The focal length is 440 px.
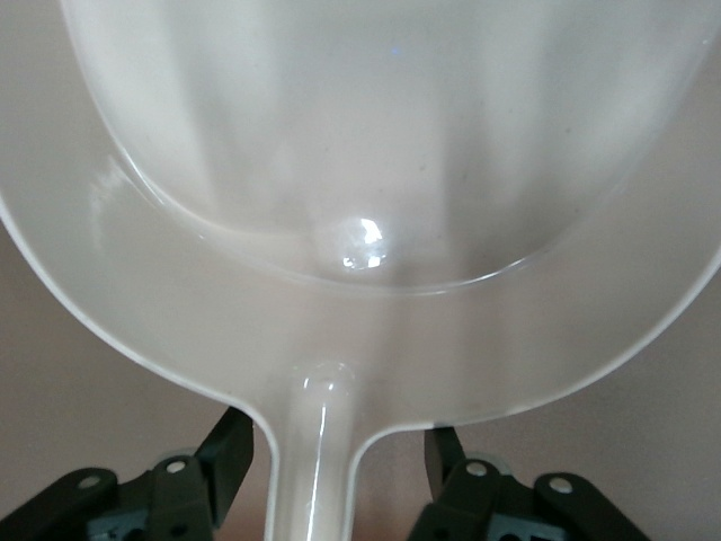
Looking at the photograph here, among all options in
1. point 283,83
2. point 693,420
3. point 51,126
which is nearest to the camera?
point 51,126

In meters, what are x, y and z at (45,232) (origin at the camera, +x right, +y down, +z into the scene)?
(-0.090, -0.012, 0.122)

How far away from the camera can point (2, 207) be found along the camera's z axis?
0.11 metres

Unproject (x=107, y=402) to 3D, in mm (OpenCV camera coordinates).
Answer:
(-141, 70, 238)

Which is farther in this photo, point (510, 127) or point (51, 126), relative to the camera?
point (510, 127)

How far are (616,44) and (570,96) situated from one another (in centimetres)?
1.9

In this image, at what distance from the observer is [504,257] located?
6.90 inches

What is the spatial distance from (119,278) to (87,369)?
12.1 cm

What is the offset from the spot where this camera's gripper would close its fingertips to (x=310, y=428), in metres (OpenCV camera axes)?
(-0.006, -0.015, -0.029)

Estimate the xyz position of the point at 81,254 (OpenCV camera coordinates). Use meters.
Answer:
(-0.085, -0.006, 0.131)

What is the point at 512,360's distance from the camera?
0.469 feet

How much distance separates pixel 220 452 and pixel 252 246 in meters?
0.08

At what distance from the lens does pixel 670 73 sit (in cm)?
14.1

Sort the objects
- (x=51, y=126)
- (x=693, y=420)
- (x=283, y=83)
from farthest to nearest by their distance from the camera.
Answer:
(x=693, y=420)
(x=283, y=83)
(x=51, y=126)

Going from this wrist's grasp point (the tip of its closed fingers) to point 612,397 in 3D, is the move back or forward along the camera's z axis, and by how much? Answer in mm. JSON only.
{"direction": "forward", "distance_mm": 42}

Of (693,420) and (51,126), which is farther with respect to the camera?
(693,420)

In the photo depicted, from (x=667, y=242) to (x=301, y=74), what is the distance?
13.1cm

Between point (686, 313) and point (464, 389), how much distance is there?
0.11 meters

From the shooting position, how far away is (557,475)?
0.11 m

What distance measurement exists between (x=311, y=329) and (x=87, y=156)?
0.10 meters

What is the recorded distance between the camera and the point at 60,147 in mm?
135

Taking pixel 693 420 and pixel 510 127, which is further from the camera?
pixel 693 420

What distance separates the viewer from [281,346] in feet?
0.50

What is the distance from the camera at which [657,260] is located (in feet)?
0.43

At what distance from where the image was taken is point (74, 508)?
0.313 feet

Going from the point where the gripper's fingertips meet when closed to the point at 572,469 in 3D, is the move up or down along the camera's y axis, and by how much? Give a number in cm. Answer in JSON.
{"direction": "down", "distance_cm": 4.1}

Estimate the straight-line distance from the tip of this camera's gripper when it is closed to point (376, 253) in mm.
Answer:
74
